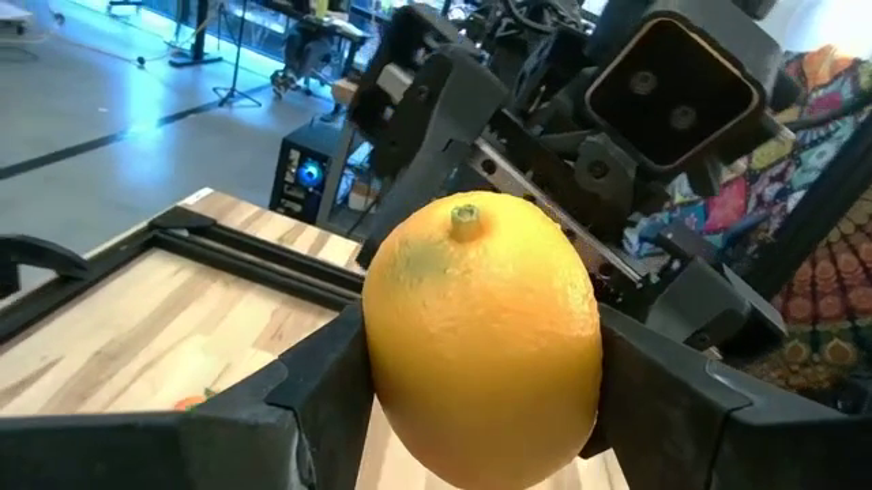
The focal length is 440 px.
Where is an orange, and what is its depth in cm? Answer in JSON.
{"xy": [483, 317], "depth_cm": 7.9}
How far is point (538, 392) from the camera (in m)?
0.081
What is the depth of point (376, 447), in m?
0.433
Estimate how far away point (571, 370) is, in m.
0.082
